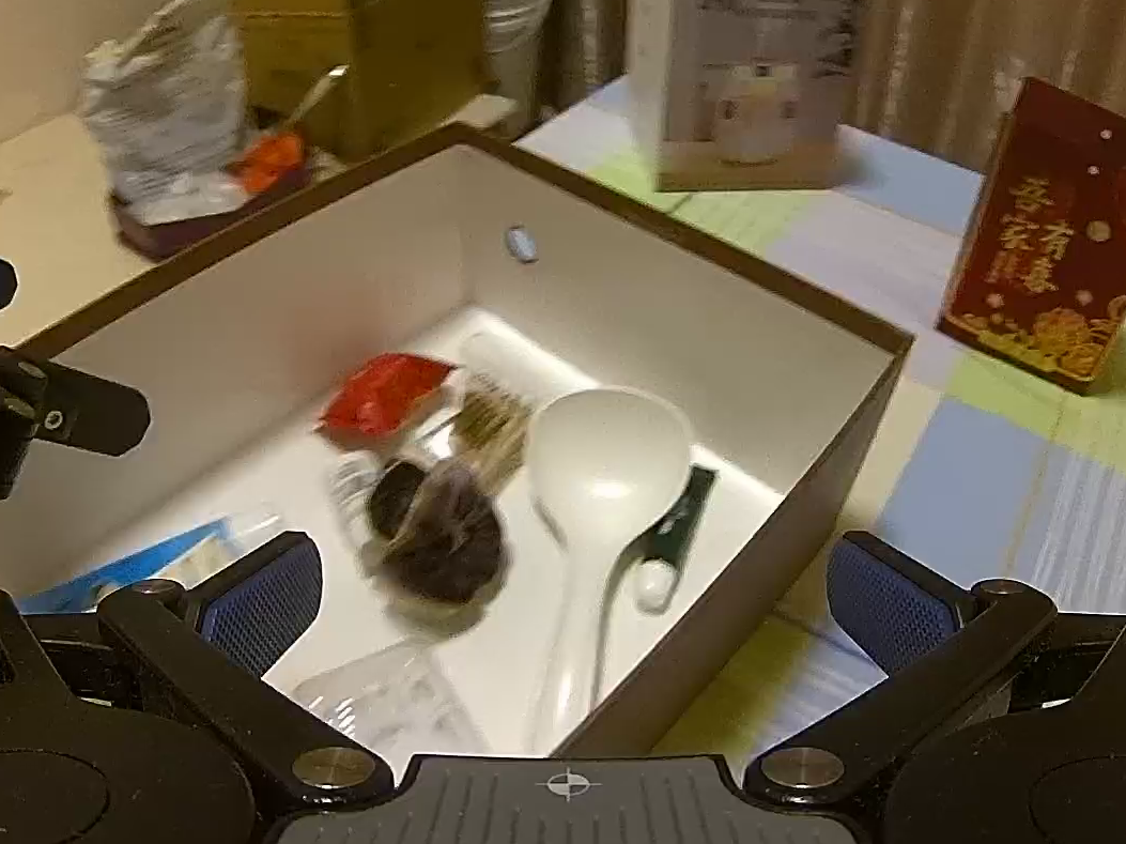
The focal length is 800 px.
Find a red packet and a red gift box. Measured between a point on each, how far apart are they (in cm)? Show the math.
Red packet: at (386, 392), depth ~ 37.9 cm
Red gift box: at (1066, 238), depth ~ 37.2 cm
Offset in the image plane ~ 36.8 cm
Depth offset = 37.9 - 37.2 = 0.7 cm
Total distance = sqrt(offset in the image plane**2 + depth offset**2) = sqrt(36.8**2 + 0.7**2) = 36.8 cm
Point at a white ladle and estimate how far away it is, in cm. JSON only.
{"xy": [606, 461], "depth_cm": 36.0}
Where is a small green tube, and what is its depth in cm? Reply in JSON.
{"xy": [676, 536], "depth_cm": 34.0}
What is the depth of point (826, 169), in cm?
56.8
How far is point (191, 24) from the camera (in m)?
0.98
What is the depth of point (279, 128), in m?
1.12
